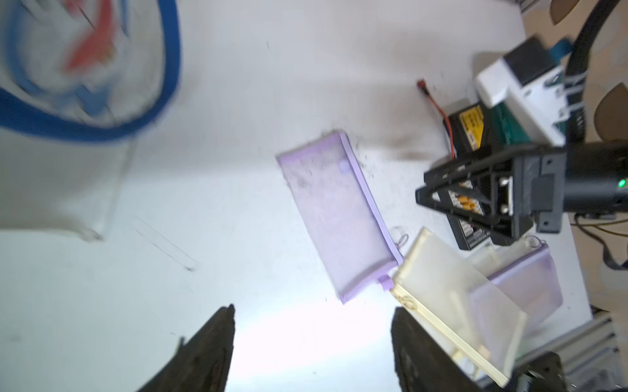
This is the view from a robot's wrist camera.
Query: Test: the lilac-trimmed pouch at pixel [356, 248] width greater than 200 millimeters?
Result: no
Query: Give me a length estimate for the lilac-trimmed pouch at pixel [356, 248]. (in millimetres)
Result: approximately 216 millimeters
